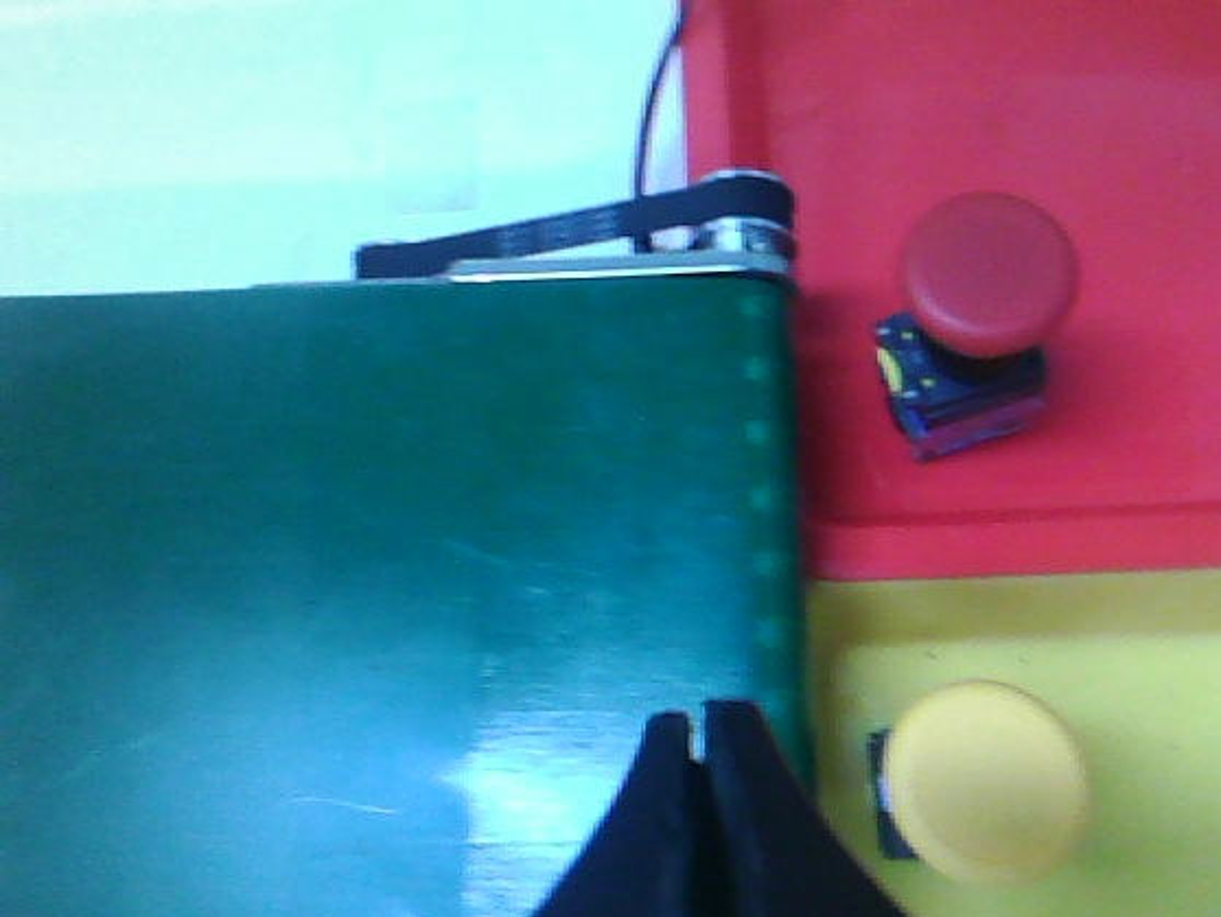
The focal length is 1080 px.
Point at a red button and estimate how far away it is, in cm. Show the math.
Pixel: (990, 261)
Endpoints: (904, 275), (1077, 275)
Size in the image = 1077 - 904 = 173 px
Real size ≈ 3.6 cm
Distance = focal length * real size / size in the image = 1080 * 3.6 / 173 = 22.5 cm
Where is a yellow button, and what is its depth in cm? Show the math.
Pixel: (985, 767)
Endpoints: (986, 681), (986, 883)
Size in the image = 883 - 681 = 202 px
Real size ≈ 3.7 cm
Distance = focal length * real size / size in the image = 1080 * 3.7 / 202 = 19.8 cm
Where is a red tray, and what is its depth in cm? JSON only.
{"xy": [1213, 143], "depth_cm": 32.3}
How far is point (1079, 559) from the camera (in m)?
0.260
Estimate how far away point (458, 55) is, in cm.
36.0
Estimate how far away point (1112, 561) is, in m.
0.259
